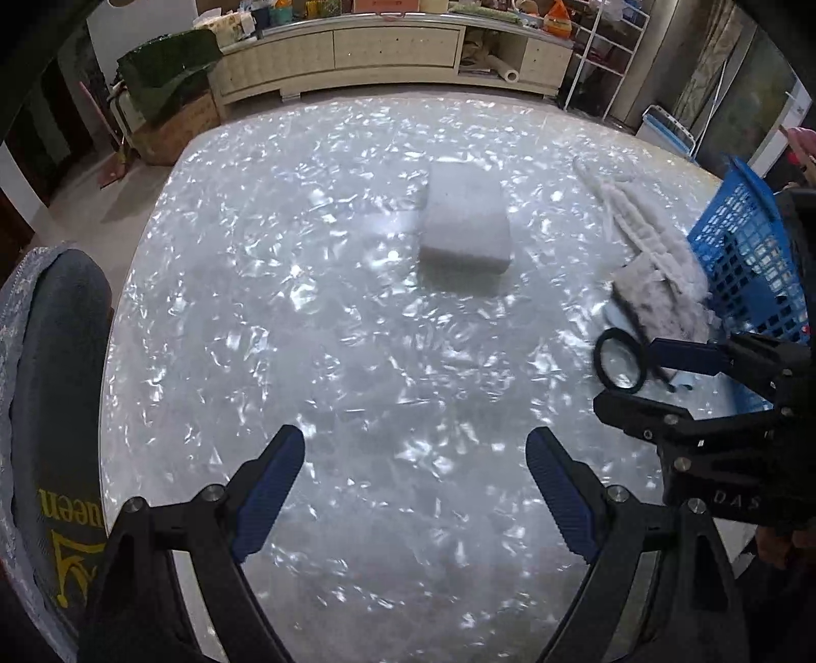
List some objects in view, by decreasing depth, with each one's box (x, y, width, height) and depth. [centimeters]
white fluffy cloth: [574, 160, 138, 183]; 19.6 cm
white foam block: [419, 162, 92, 111]; 19.2 cm

